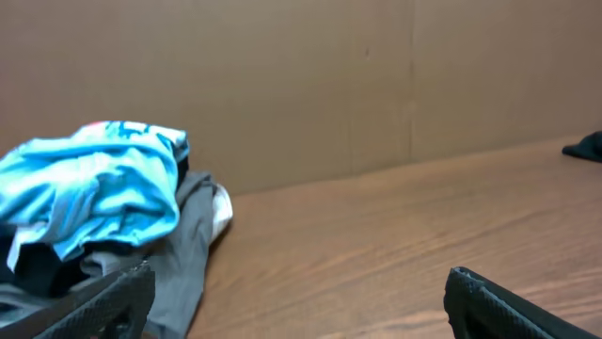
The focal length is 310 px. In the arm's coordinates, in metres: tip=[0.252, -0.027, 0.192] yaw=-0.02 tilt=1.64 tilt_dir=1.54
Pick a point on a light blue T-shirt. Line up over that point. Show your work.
Light blue T-shirt: at (88, 183)
Spot straight below the gripper: below the picture
Gap right in the picture ≈ -0.202 m
Gap up in the picture ≈ 0.181 m
Picture right, in the arm's axes = (cos(yaw), sin(yaw)) = (cos(-0.02), sin(-0.02)) = (1.000, -0.020)
Picture up, in the arm's axes = (-sin(yaw), cos(yaw)) = (0.020, 1.000)
Move = gap right × picture right + gap up × picture up = -0.202 × (1.000, -0.020) + 0.181 × (0.020, 1.000) = (-0.198, 0.185) m
Goal = tip + move = (0.252, -0.027) + (-0.198, 0.185) = (0.054, 0.158) m
Distance to move = √((-0.198)² + 0.185²) = 0.271 m
Lined up before moving (within 0.02 m)? 0.271 ≥ 0.02, so no
